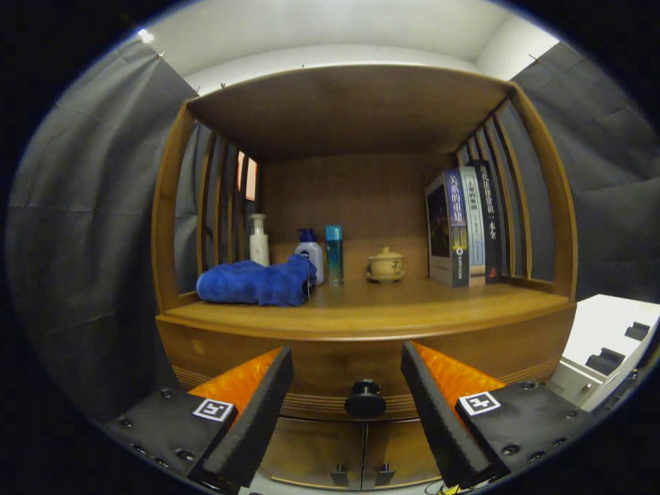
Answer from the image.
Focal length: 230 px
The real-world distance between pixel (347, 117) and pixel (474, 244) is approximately 368 mm.
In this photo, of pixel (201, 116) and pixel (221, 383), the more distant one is pixel (201, 116).
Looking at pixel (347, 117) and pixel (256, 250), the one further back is pixel (256, 250).
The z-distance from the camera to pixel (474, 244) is 354 mm.
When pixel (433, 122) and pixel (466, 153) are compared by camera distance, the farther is pixel (466, 153).
